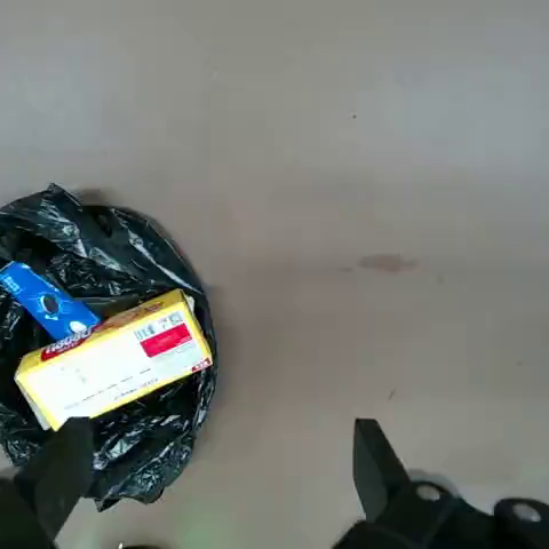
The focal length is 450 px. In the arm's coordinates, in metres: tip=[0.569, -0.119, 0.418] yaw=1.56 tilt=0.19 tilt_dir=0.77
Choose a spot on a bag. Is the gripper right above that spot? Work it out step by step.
Bag: at (1, 263)
Where the gripper would land: (202, 235)
Error right in the image ~ -0.225 m
Error up in the image ~ -0.017 m
Image right, in the arm's axes = (cos(yaw), sin(yaw)) = (cos(1.56), sin(1.56)) = (0.011, 1.000)
Image up, in the arm's axes = (-sin(yaw), cos(yaw)) = (-1.000, 0.011)
Move = error right * image right + error up * image up = -0.225 * (0.011, 1.000) + (-0.017) * (-1.000, 0.011) = (0.015, -0.225) m
Target = tip + move = (0.569, -0.119) + (0.015, -0.225) = (0.584, -0.344) m
Distance to move = sqrt(0.015**2 + (-0.225)**2) = 0.225 m
Lined up (within 0.02 m)? 0.225 >= 0.02, so no
